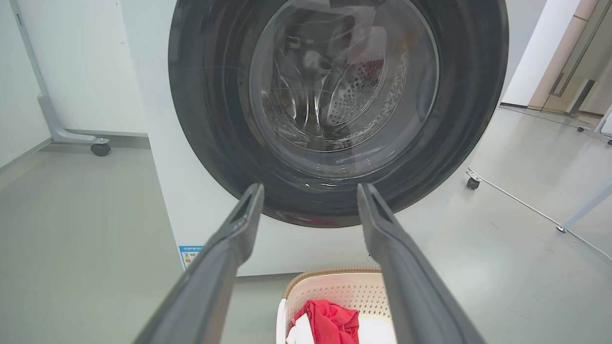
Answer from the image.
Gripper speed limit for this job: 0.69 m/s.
In this picture, how far from the camera is the basket @ (333,290), in metres?
0.505 meters

How much is the distance from the spot at pixel (456,53) to the basket @ (333,290), in metres?
0.488 meters

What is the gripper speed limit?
0.69 m/s

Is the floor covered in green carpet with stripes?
No, the floor is smooth and plain.

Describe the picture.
A gripper's two grey fingers point toward a white front-loading washing machine with a dark round door, with a pale basket of red and white cloth below it.

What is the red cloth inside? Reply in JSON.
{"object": "red cloth", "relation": "in", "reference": "basket"}

